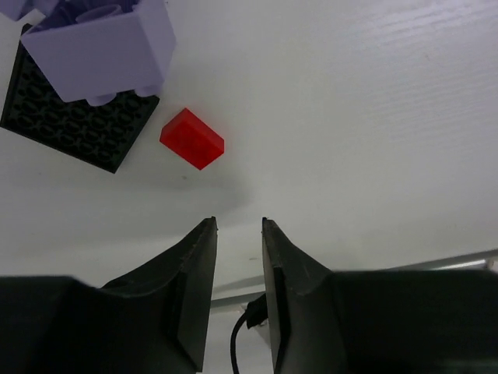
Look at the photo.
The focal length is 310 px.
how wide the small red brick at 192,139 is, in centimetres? 2.5 centimetres
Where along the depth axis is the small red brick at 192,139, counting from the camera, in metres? 0.129 metres
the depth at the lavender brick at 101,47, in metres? 0.080 metres
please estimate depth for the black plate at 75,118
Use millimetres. 123 millimetres
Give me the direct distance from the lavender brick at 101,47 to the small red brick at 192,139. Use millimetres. 54 millimetres
